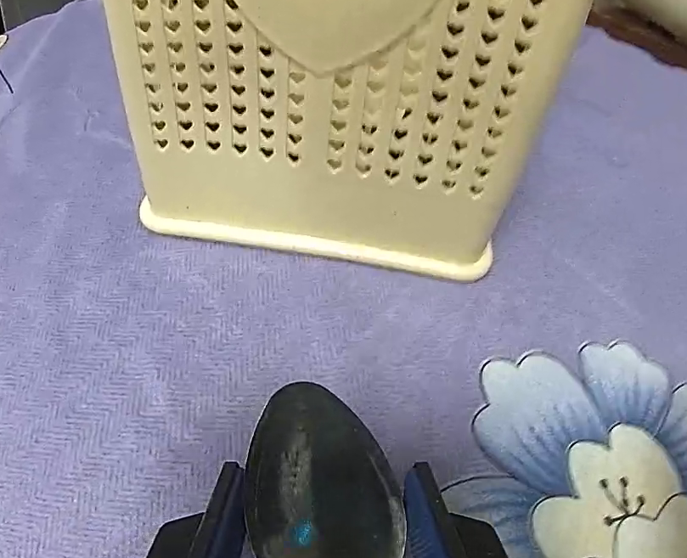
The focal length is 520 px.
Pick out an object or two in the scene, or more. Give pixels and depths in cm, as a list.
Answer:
- purple flowered tablecloth [29,346]: 14.6 cm
- metal spoon [324,515]: 10.1 cm

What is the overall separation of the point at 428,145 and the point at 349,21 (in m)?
0.045

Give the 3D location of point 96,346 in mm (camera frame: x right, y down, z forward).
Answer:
(-77, 20, 149)

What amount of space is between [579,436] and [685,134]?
278 millimetres

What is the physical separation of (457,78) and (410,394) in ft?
0.298

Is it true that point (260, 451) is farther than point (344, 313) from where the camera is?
No

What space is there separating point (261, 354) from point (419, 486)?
0.068 m

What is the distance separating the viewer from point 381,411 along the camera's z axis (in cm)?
14.5

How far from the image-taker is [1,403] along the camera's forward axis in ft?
0.429

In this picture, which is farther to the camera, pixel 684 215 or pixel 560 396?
pixel 684 215

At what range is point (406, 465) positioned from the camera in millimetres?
134

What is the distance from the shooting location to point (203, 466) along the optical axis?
0.128 m

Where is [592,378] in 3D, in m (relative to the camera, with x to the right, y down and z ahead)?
(0.084, 0.031, 0.160)

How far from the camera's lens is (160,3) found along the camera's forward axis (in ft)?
0.400

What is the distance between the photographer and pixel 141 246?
7.09 inches

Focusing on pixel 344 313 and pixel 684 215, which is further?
pixel 684 215

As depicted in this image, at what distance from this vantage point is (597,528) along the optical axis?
0.406 feet

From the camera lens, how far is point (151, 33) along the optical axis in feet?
0.424
